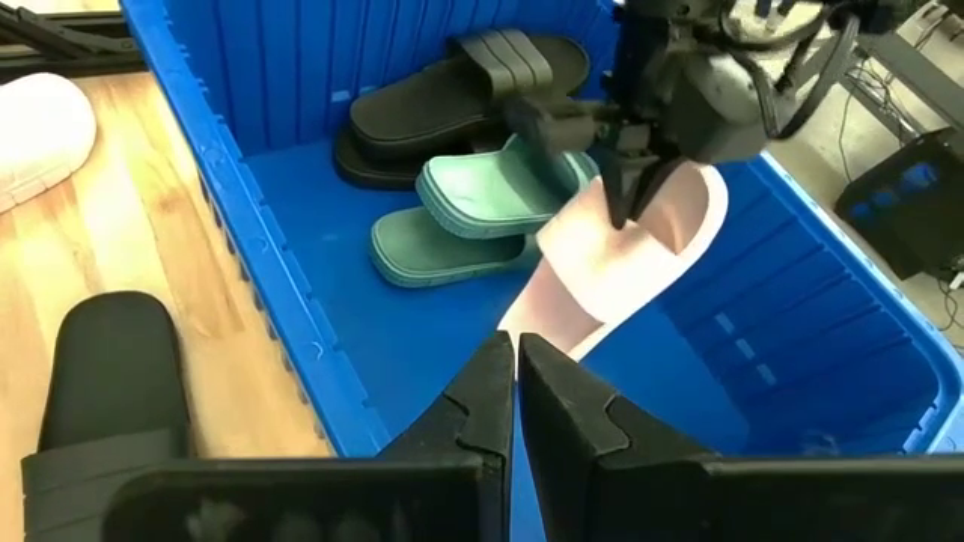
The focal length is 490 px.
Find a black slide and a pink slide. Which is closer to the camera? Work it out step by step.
Black slide: pixel (115, 429), depth ≈ 32.7 cm
Pink slide: pixel (607, 268), depth ≈ 36.4 cm
Comparison: 32.7 < 36.4
Closer: black slide
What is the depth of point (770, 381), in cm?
47.9
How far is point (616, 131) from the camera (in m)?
0.299
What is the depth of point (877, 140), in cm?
276.8
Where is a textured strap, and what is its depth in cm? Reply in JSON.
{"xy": [503, 53], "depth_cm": 49.3}
